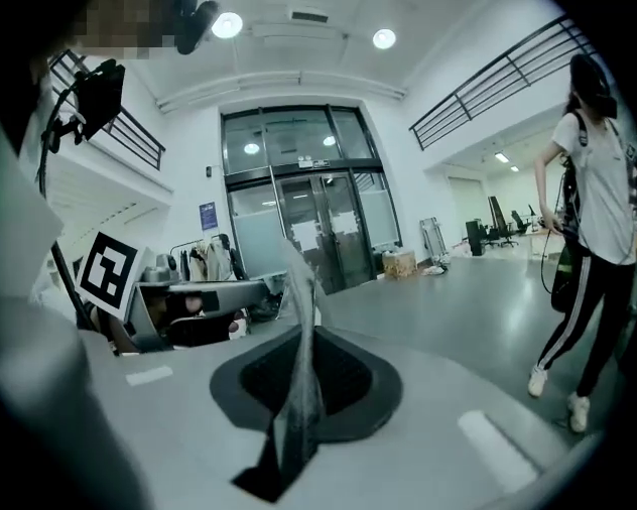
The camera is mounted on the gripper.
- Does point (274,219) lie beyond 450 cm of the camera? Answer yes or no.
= no
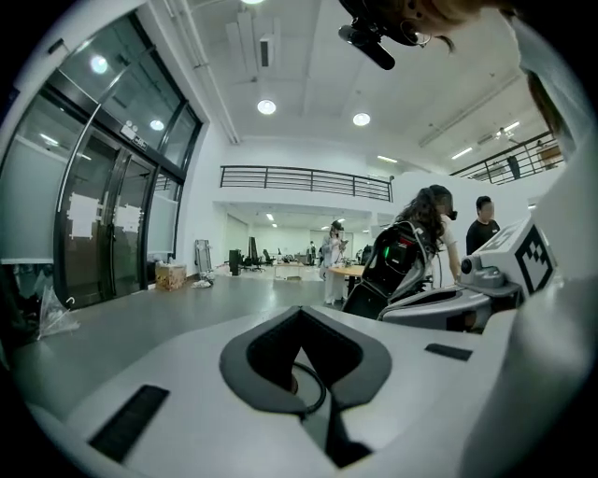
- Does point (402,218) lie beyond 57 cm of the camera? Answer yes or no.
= yes
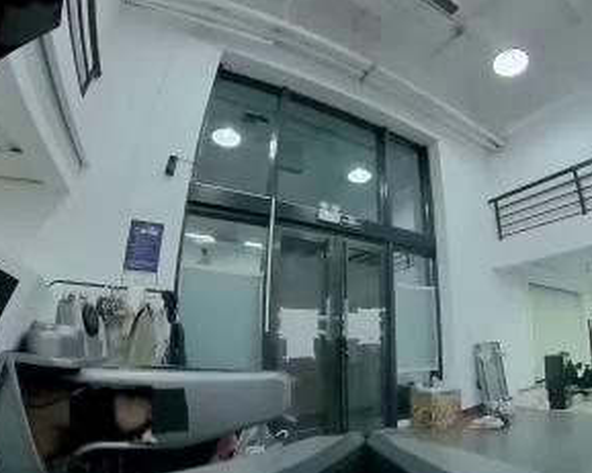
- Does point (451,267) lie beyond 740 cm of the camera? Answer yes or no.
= no
